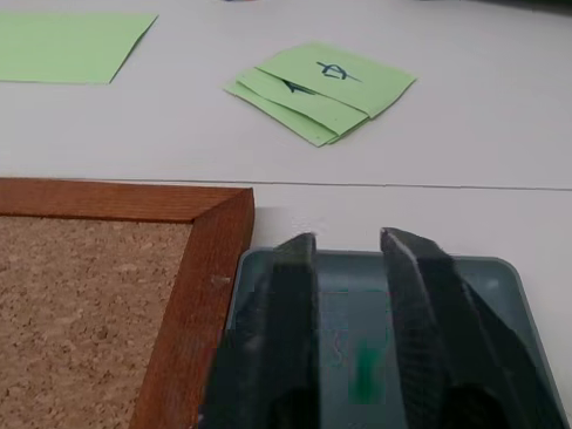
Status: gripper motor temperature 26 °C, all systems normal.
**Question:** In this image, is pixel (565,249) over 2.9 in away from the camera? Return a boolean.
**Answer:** true

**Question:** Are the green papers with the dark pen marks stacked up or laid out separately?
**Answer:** Stacked, slightly fanned out

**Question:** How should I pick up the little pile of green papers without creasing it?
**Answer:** Slide it gently to the table's edge and lift the whole pile with a light grip, keeping it flat.

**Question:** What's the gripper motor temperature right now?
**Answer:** 26 °C

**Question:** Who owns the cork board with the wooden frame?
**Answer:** I can't tell from the photo who owns the cork board.

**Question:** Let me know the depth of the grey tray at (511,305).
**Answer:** 5.5 in

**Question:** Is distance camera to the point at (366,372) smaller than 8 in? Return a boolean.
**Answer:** true

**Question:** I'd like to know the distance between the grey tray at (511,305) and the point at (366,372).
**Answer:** 2.0 in

